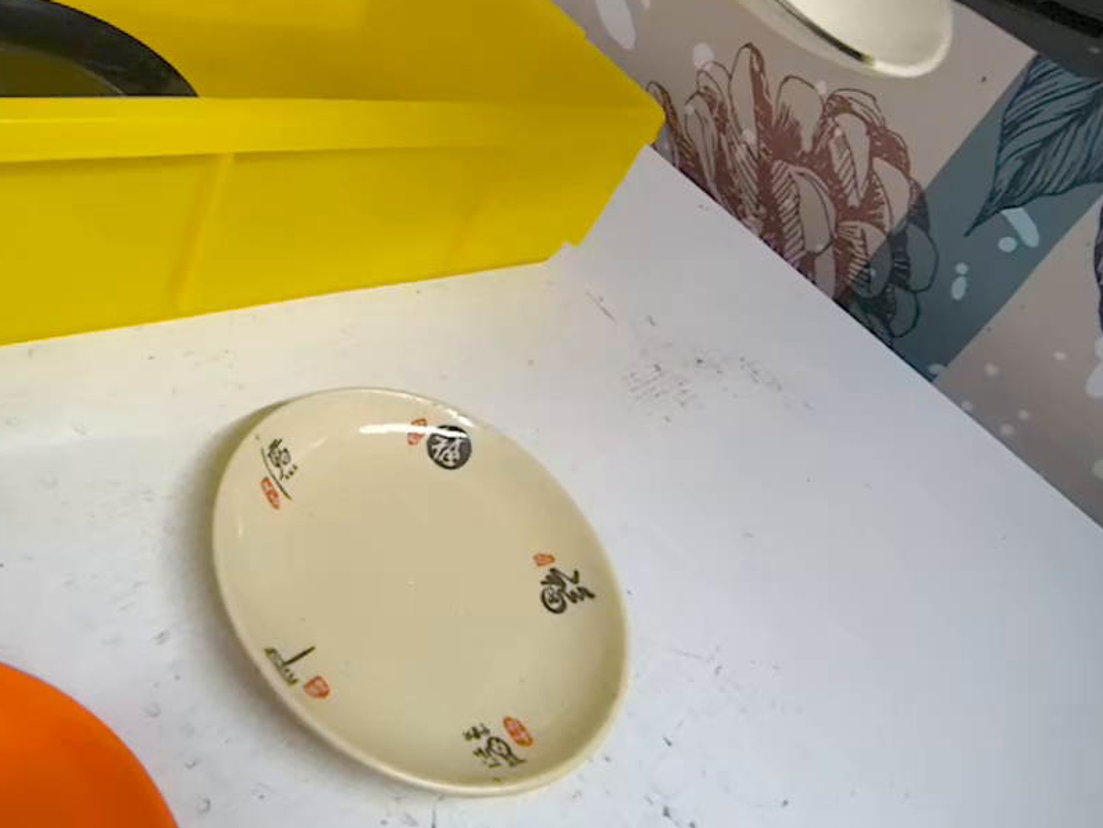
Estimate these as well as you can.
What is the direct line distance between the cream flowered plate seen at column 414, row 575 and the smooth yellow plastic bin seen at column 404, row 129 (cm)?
~15.8 centimetres
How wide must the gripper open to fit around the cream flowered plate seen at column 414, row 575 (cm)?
It's about 15.1 centimetres across.
